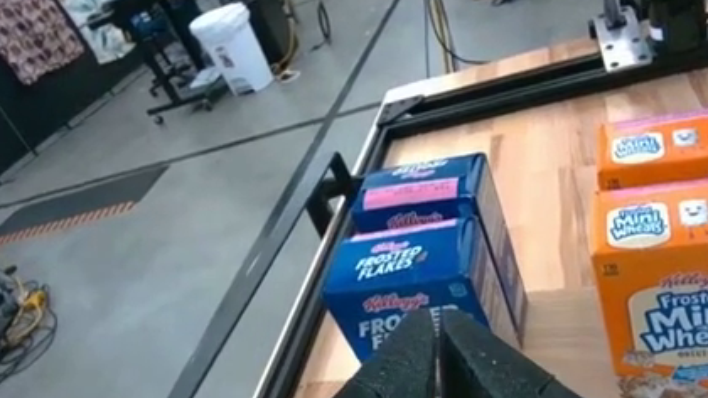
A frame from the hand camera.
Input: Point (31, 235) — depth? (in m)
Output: ~3.593m
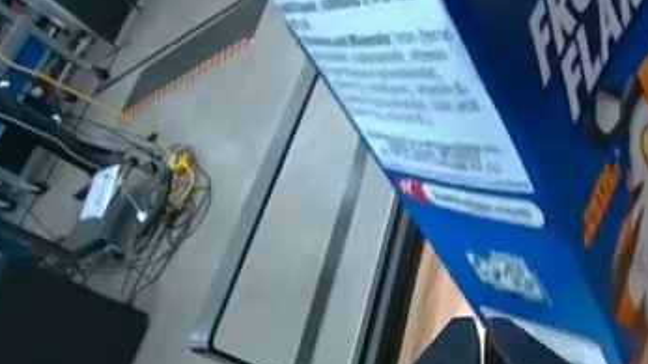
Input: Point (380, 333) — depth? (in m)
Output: ~0.358m
